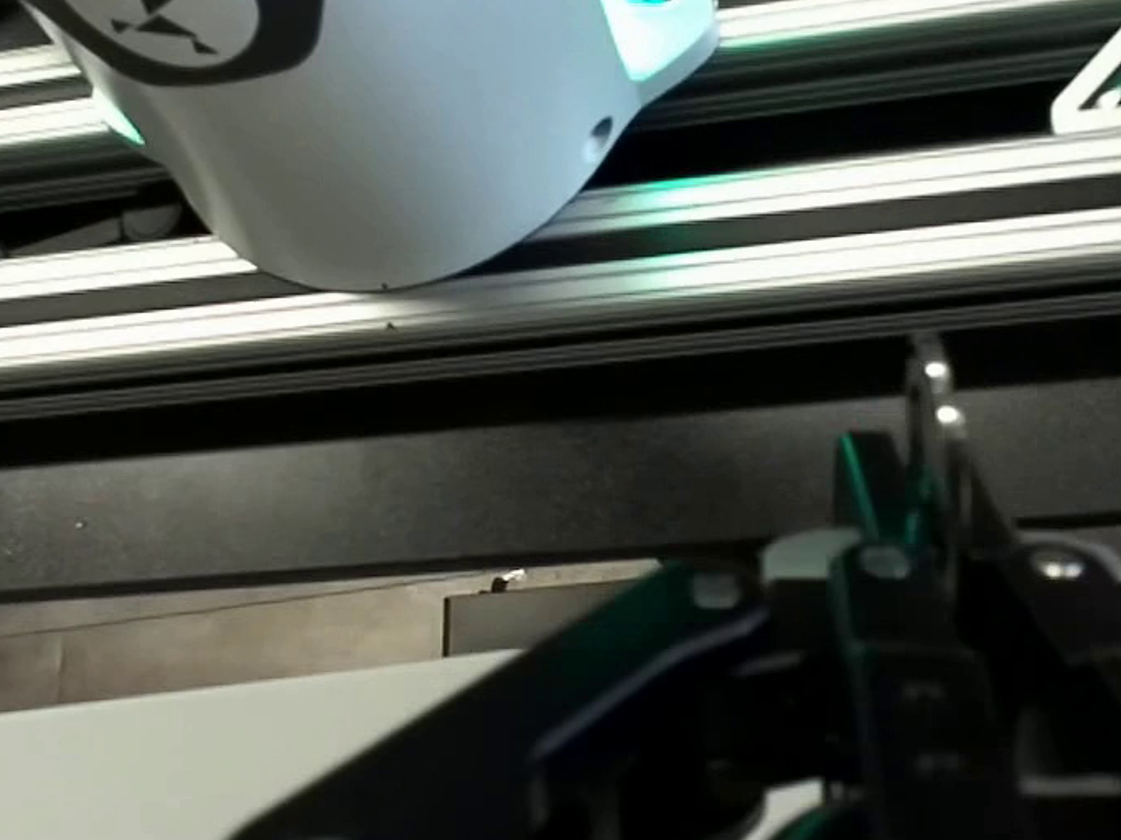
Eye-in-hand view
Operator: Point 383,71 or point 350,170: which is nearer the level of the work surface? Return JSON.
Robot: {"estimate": "point 350,170"}
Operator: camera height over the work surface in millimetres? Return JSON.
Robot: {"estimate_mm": 276}
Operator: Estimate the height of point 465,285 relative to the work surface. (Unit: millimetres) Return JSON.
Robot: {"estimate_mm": 0}
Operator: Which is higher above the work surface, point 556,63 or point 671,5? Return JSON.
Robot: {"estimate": "point 556,63"}
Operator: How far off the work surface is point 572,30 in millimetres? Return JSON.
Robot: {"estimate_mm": 49}
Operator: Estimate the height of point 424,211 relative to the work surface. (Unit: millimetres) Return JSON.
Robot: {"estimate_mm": 31}
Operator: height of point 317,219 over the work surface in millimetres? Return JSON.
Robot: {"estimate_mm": 35}
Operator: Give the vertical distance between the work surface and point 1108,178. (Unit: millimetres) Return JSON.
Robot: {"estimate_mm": 0}
